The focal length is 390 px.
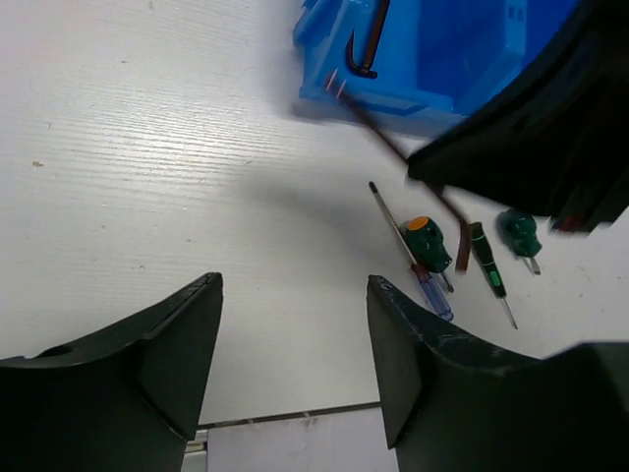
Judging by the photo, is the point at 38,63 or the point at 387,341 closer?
the point at 387,341

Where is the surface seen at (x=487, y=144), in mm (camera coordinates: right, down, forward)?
(89, -47, 188)

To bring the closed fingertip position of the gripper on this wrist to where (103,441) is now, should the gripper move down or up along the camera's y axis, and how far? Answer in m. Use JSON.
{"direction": "down", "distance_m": 0.019}

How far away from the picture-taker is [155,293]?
312 millimetres

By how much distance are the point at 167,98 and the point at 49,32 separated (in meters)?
0.090

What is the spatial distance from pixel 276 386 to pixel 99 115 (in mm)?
272

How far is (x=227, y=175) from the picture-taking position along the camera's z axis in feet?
1.090

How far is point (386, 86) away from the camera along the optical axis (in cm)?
32.5

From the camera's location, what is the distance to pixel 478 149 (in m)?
0.195

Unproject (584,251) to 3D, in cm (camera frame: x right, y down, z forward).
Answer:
(37.1, 1.5, 51.1)

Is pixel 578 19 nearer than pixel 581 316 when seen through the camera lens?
Yes

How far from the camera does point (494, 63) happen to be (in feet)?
1.026

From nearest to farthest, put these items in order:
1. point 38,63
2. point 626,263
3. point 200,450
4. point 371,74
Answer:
point 38,63 → point 200,450 → point 371,74 → point 626,263

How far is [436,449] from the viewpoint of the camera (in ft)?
0.234

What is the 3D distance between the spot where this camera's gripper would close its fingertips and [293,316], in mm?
215

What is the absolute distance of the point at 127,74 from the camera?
301mm

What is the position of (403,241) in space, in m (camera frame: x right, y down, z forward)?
(0.099, 0.002, 0.397)

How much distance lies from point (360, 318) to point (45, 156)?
0.300 m

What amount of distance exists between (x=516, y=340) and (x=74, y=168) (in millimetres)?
498

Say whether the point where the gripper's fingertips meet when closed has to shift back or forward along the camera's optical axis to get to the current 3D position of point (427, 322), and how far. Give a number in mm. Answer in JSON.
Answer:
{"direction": "back", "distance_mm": 54}

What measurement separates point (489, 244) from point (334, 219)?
203 mm

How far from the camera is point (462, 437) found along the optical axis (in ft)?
0.197

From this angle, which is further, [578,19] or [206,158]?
[206,158]

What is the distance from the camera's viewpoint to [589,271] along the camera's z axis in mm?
515

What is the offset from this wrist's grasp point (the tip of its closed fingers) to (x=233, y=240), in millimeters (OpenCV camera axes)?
(-58, -16, 186)

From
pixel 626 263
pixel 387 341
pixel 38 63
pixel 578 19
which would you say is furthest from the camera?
pixel 626 263

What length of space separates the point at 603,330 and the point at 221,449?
52.7 cm
